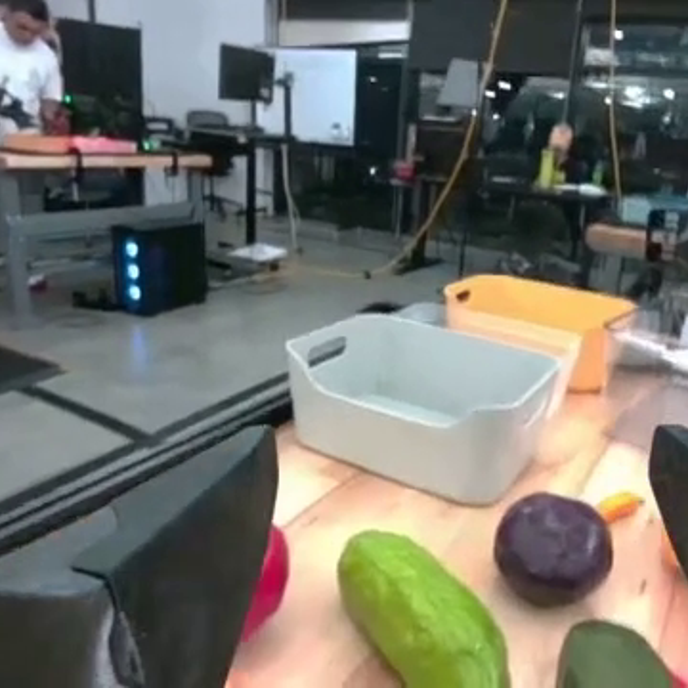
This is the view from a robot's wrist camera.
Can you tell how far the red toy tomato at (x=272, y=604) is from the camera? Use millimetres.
304 mm
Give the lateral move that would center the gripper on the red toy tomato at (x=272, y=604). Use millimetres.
Left 77 mm
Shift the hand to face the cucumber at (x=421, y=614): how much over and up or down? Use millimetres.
Left 4 mm and down 155 mm
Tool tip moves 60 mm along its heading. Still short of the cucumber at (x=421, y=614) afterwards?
Yes
